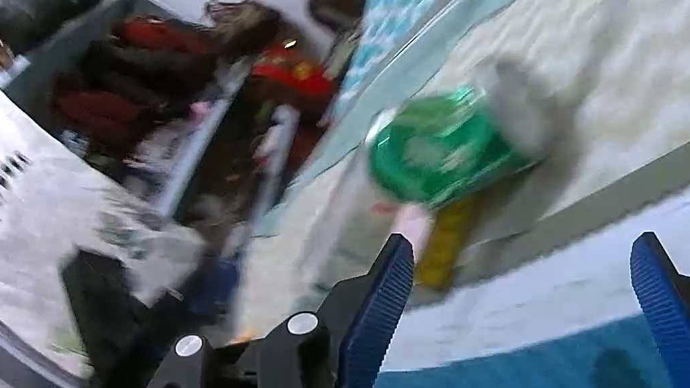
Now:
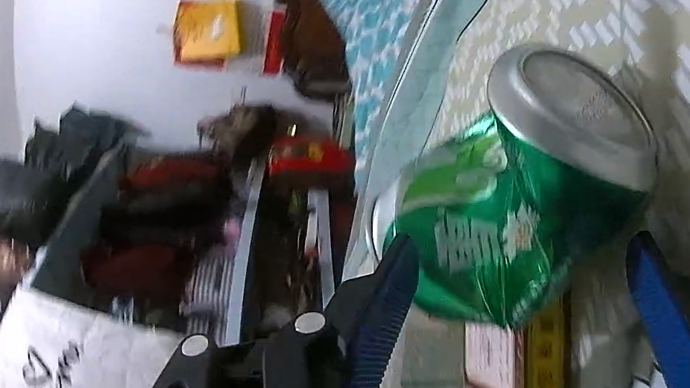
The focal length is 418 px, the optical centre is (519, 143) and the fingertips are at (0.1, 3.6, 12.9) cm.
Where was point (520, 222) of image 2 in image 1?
[456, 157]
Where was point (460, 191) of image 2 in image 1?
[430, 127]
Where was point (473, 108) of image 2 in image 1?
[460, 82]
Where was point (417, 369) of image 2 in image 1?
[347, 237]
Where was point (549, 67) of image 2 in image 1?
[506, 78]
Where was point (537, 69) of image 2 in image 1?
[506, 75]
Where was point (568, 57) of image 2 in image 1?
[524, 77]
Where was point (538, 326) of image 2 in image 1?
[440, 227]
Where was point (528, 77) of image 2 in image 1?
[500, 77]
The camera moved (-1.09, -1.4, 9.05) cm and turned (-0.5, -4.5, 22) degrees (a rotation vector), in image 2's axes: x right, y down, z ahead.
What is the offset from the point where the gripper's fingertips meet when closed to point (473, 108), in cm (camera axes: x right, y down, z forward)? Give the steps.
Match in image 1: (460, 82)
Lens distortion: small
With the camera's turn undone = (460, 82) rotated by (0.5, 4.5, -22) degrees = (473, 99)
Shift in y = 99 - 108 = -9 px, too small to triangulate
Estimated depth: about 28.9 cm
Right of the camera = (x - centre x) * depth / focal length = (473 - 519) * 28.9 / 418 = -3.2 cm
Down from the camera = (y - centre y) * depth / focal length = (108 - 143) * 28.9 / 418 = -2.4 cm
Offset = (right, down, depth) - fingertips = (-3.2, -2.4, 28.9) - (0.1, 3.6, 12.9) = (-3.3, -6.0, 16.0) cm
Would the fingertips close on that exact spot? no
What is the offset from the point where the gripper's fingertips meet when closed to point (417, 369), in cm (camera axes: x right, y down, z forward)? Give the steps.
Match in image 1: (347, 237)
Lens distortion: too large to triangulate
Estimated depth: about 19.0 cm
Right of the camera: about -5.3 cm
Down from the camera: about 11.8 cm
Offset = (right, down, depth) - fingertips = (-5.3, 11.8, 19.0) - (0.1, 3.6, 12.9) = (-5.4, 8.2, 6.1) cm
Would the fingertips close on that exact spot? no
